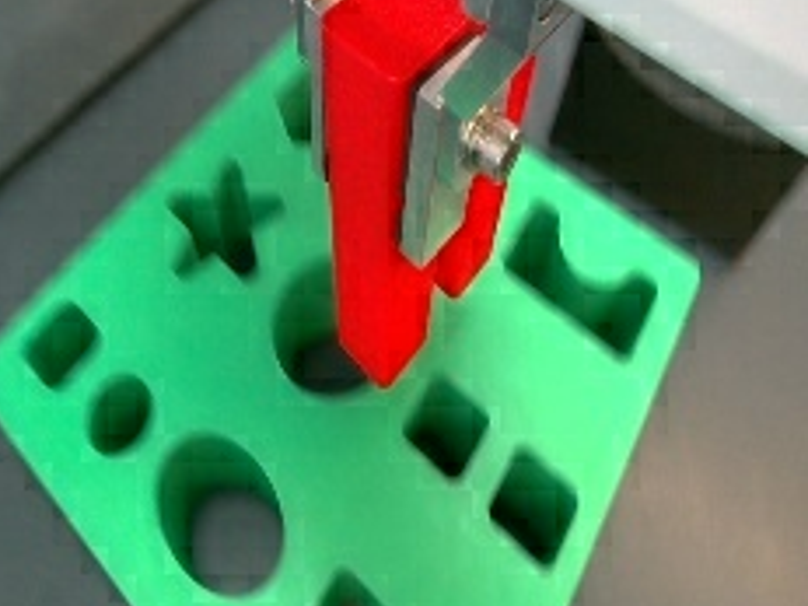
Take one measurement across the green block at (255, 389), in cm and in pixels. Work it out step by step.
Real span ≈ 24.2 cm
Opposite edges: (44, 294), (596, 542)
Span in the image = sqrt((596 - 44)^2 + (542 - 294)^2) = 605 px
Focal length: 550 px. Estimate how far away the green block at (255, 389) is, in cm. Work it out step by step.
Distance from the camera = focal length * real span / span in the image = 550 * 24.2 / 605 = 22.0 cm
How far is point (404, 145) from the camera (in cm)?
12.4
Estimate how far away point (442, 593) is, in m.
0.19
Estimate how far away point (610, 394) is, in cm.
22.2
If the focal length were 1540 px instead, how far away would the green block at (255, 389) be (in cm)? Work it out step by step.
Distance from the camera = focal length * real span / span in the image = 1540 * 24.2 / 605 = 61.6 cm
